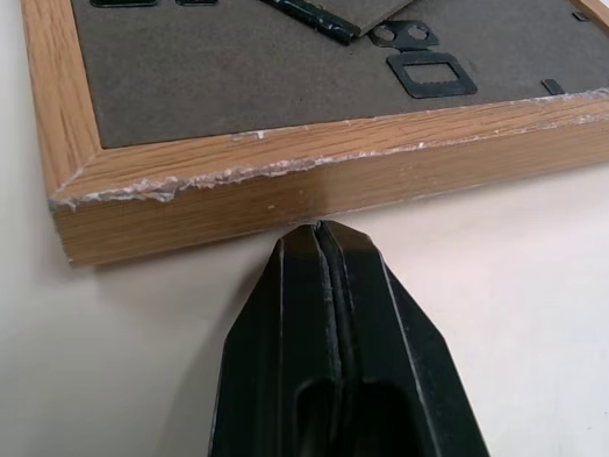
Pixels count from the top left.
Can you see whether point [466, 20] or point [471, 118] is farther from the camera? For point [466, 20] versus point [471, 118], the deeper object is point [466, 20].
For this image, is point [401, 130] less than 7cm away from the camera? True or false? false
Can you tell how far point [408, 111] is from the camera? Point [408, 111] has a depth from the camera of 10.3cm.
Please tell me the depth of point [335, 28] as seen from the camera. In this image, the depth of point [335, 28] is roughly 11.3cm.
Compute the depth of point [364, 168] in camera coordinates. The scene depth at point [364, 168] is 9.4cm.
How far away from the viewer does point [6, 323] sit? Point [6, 323] has a depth from the camera of 8.3cm.
